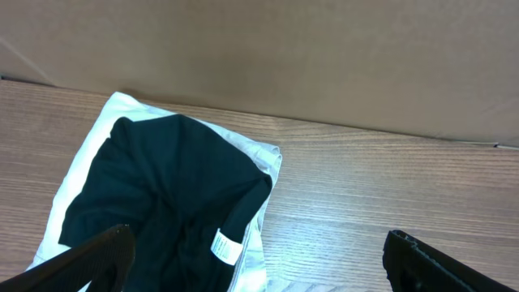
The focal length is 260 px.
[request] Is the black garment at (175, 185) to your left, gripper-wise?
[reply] yes
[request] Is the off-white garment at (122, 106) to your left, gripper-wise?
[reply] yes
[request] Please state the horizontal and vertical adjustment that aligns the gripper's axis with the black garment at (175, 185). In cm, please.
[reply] left: 9.9, down: 10.4
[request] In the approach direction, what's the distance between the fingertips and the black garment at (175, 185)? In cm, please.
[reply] 18.5
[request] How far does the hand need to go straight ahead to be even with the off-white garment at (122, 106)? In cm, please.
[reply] 29.3
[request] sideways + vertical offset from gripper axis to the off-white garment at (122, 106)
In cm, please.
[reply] left: 19.9, down: 4.2
